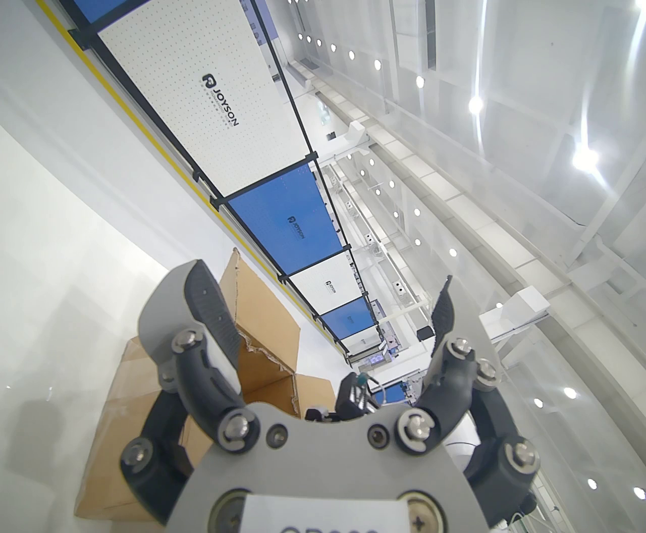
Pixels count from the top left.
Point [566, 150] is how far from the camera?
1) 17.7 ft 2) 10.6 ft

1

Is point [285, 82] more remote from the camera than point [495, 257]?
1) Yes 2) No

2

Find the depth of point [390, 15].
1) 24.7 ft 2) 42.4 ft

1

